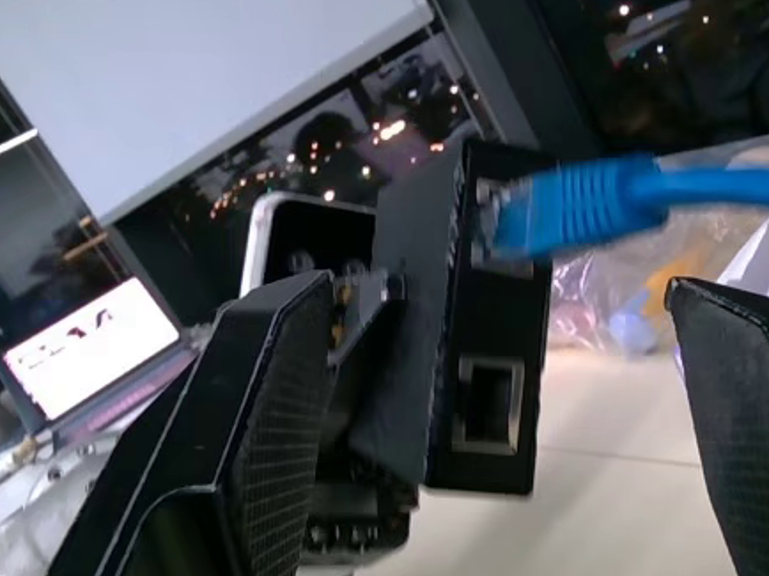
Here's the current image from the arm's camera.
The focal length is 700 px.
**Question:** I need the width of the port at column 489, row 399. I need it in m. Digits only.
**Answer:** 0.011

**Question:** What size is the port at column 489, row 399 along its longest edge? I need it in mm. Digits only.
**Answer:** 16

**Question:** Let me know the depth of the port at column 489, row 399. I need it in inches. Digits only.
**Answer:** 4.7

